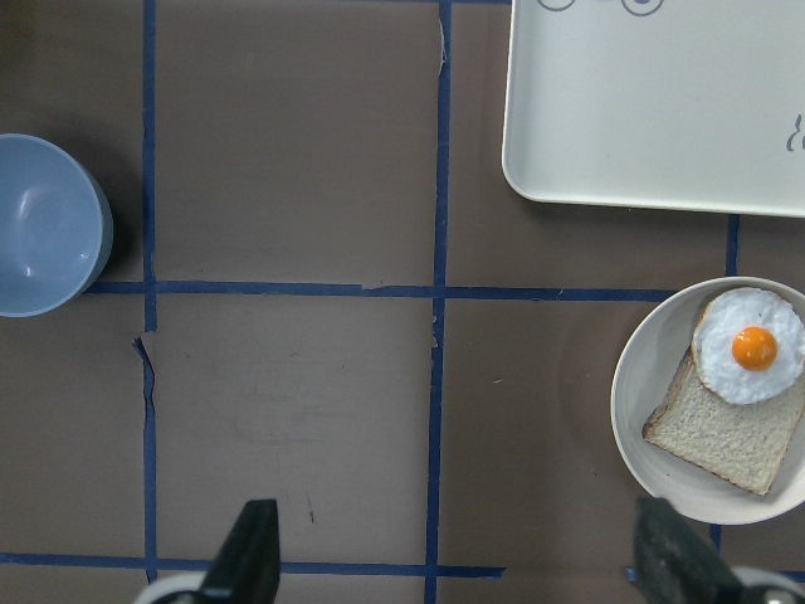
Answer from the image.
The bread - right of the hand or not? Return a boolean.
true
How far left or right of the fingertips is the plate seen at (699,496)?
right by 22.5 cm
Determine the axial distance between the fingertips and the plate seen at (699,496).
about 30.4 cm
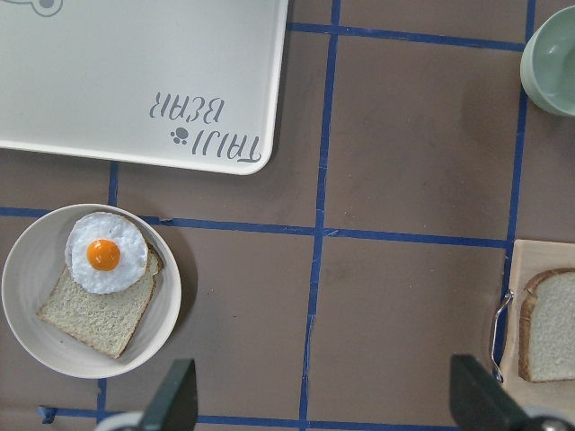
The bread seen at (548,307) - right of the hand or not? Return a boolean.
true
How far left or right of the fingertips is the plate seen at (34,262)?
left by 30.4 cm
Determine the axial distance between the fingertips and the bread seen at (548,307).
about 32.4 cm
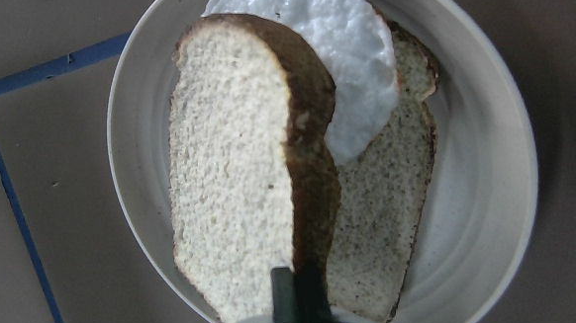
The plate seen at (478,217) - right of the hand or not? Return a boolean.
true
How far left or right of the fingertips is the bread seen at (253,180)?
left by 1.4 cm
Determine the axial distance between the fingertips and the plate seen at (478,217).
about 3.2 cm
